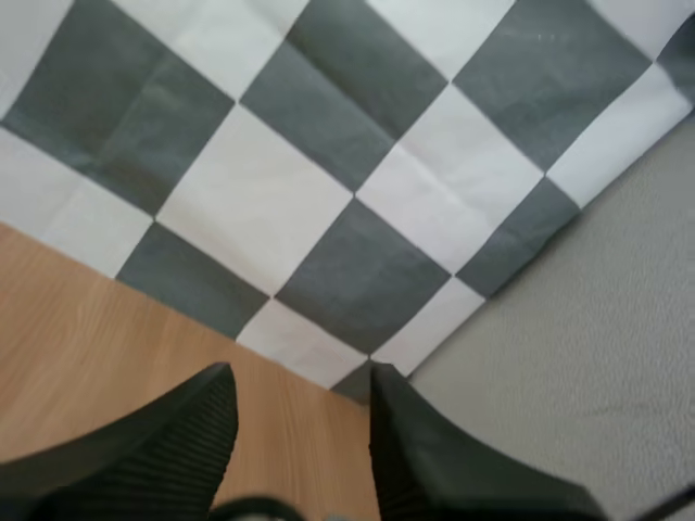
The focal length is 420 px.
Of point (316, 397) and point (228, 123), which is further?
point (316, 397)

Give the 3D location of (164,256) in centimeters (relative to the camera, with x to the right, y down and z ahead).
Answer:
(-20.6, -0.9, 46.6)

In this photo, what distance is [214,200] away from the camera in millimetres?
454

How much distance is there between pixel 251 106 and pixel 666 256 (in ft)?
1.47

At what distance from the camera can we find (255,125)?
17.12 inches

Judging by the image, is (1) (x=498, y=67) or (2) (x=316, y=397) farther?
(2) (x=316, y=397)

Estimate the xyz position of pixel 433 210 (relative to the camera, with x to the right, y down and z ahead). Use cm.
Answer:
(9.8, -6.4, 49.2)

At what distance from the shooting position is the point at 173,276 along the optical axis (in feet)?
1.56

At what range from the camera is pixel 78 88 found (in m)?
0.39

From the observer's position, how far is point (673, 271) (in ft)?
1.34

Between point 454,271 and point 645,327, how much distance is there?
204 mm

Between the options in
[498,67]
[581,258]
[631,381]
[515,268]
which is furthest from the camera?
[515,268]

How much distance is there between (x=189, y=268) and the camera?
1.559 feet

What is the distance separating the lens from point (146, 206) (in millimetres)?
444

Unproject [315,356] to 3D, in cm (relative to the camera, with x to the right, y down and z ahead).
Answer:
(-4.6, 12.1, 55.5)

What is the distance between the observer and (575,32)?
17.29 inches

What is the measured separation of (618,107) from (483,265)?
0.759ft

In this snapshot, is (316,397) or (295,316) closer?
(295,316)

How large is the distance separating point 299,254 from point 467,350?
25.3 cm

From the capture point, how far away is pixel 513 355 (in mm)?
500

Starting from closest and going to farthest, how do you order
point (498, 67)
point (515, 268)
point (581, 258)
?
point (498, 67)
point (581, 258)
point (515, 268)

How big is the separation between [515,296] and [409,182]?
201 mm

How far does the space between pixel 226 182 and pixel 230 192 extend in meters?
0.01
